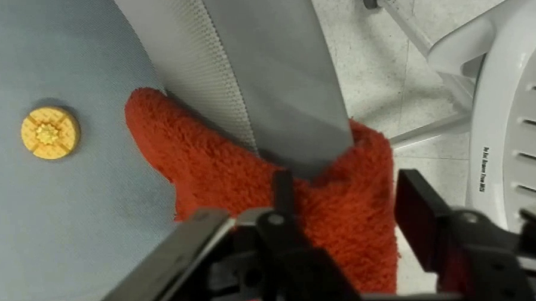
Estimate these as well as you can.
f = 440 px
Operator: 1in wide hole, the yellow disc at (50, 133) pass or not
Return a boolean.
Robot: false
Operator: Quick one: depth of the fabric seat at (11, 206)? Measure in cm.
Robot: 62.7cm
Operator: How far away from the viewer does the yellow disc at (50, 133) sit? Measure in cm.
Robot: 59.3cm
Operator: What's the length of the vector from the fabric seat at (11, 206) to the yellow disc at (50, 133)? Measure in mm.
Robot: 131mm
